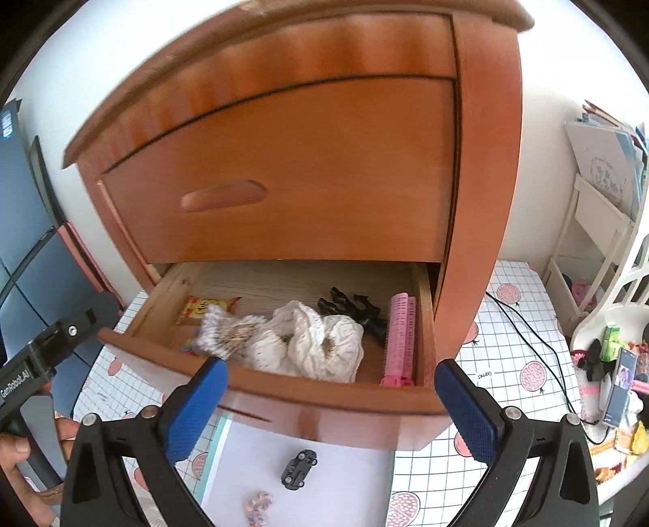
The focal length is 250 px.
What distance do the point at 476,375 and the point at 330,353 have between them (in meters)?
0.34

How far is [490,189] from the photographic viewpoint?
134 mm

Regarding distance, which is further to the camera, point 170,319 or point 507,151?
point 170,319

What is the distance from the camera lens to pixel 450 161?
0.14 meters

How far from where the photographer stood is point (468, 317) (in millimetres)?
215

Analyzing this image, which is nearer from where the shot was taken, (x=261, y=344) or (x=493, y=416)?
(x=493, y=416)

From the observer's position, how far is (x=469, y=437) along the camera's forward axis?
0.07 meters

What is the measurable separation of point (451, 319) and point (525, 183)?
461mm

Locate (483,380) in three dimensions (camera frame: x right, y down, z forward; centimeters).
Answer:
(29.3, 19.2, 36.4)

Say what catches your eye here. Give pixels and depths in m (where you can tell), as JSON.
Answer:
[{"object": "small black toy car", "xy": [299, 469], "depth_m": 0.287}, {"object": "white sheet", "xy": [345, 479], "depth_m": 0.287}, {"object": "small pastel scrunchie", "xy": [260, 507]}, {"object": "white lace cloth", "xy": [305, 345]}, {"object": "pink roller comb", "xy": [400, 339]}, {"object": "black hair clip", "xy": [357, 311]}]

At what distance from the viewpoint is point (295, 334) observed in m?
0.23

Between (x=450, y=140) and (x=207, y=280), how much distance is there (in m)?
0.37

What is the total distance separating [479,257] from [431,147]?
9.3 cm

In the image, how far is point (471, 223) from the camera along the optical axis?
15.5 centimetres

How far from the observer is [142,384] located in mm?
406

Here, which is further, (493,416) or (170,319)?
(170,319)

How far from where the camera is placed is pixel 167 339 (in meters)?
0.29

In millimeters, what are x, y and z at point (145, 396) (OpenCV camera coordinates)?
(-379, 255, 384)
